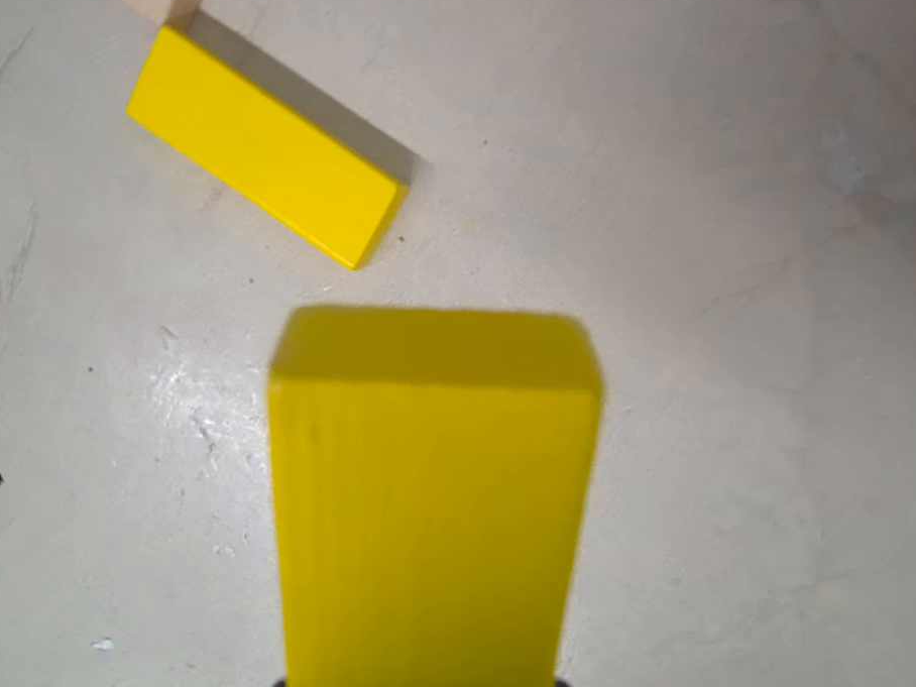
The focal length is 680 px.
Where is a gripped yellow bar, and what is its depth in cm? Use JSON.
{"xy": [432, 413], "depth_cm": 6.2}
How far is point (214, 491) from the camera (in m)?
0.25
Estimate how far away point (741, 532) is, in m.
0.22
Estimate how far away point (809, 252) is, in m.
0.20
